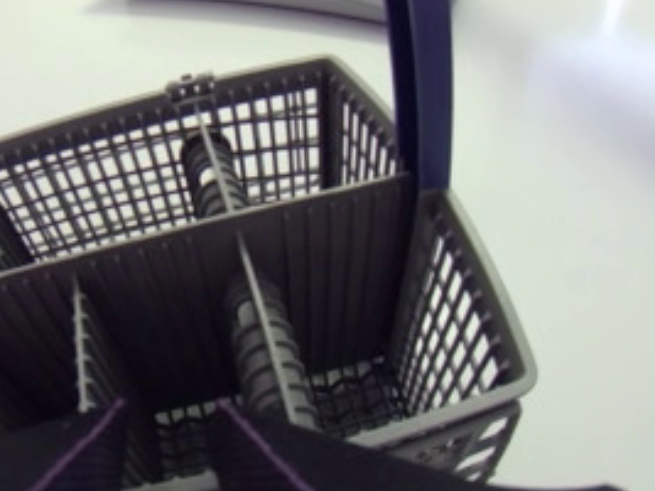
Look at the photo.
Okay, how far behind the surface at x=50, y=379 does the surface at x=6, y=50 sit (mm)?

About 309 mm.

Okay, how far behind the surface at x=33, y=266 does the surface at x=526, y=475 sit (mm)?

About 80 mm.

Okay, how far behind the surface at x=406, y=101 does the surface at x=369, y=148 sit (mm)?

About 52 mm.

